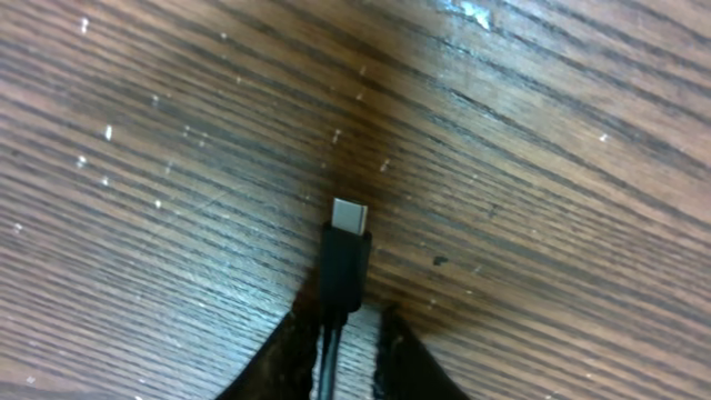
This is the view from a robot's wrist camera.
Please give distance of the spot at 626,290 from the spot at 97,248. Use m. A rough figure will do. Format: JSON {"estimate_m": 0.14}
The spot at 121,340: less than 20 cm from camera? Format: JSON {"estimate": true}
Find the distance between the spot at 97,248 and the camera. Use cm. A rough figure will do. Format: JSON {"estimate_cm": 9}
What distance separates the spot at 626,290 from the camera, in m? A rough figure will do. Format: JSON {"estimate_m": 0.09}
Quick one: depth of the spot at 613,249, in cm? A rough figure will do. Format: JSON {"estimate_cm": 9}
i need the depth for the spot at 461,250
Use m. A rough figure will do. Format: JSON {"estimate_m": 0.09}
